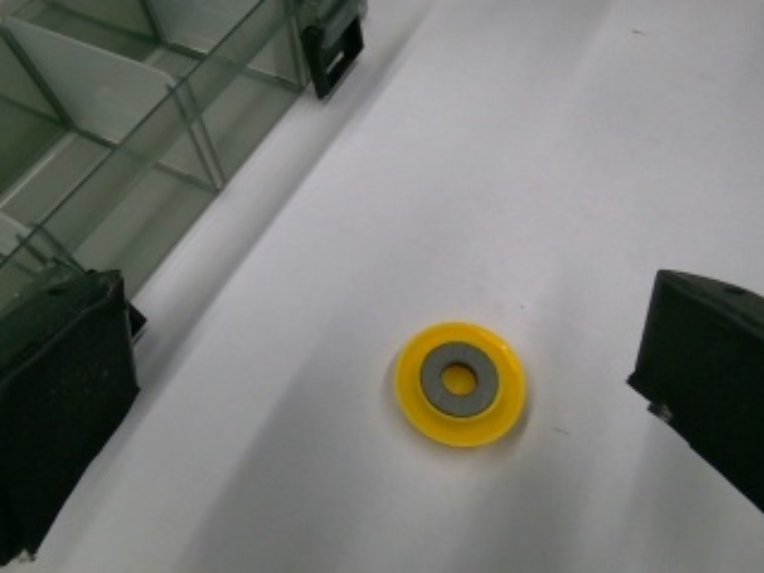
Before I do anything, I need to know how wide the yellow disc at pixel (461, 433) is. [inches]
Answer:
About 1.1 inches across.
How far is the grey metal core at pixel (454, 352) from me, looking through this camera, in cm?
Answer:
The depth is 12.1 centimetres.
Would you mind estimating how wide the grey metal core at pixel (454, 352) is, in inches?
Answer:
Just about 0.7 inches.
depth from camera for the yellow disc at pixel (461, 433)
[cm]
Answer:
Close to 11.3 centimetres.
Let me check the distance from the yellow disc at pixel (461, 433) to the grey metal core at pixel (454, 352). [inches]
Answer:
I'd say 0.7 inches.
